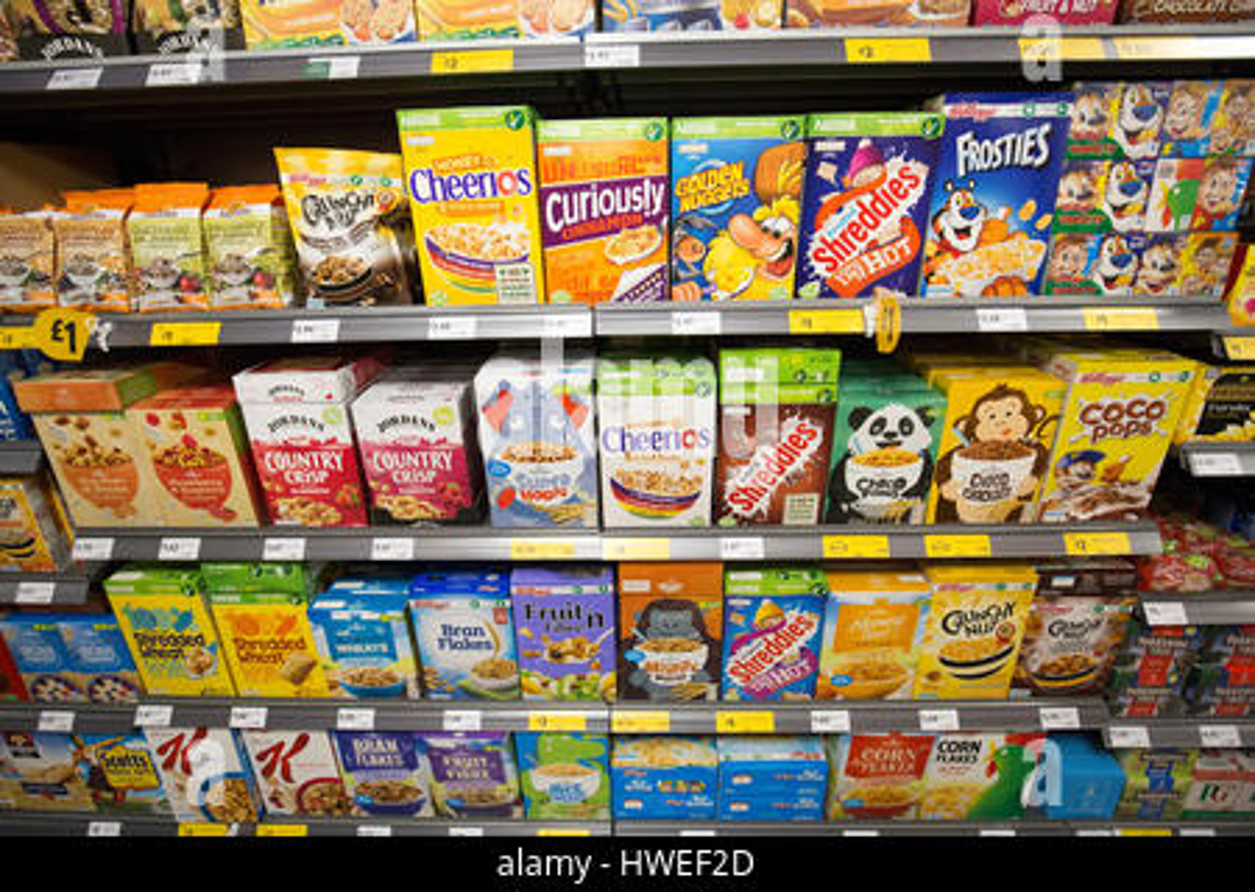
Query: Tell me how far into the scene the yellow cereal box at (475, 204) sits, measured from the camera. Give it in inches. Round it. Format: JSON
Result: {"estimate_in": 42}
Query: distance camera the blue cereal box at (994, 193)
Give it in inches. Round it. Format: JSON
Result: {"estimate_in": 41}
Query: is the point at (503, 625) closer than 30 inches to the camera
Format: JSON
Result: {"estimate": false}
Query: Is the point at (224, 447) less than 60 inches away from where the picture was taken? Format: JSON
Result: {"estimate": true}
